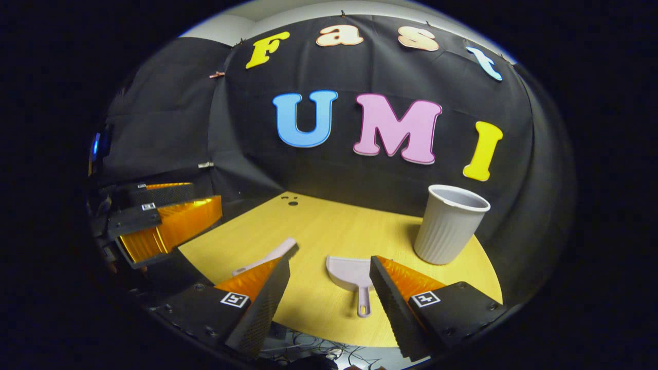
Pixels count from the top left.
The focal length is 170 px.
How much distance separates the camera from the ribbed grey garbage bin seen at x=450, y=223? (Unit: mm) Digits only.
335

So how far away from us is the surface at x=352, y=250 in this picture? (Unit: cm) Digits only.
47.4

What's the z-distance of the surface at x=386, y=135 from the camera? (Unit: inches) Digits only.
20.3

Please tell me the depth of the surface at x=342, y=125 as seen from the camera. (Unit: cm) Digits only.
55.3

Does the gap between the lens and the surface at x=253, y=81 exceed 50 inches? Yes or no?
No

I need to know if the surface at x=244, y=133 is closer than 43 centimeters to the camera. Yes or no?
No

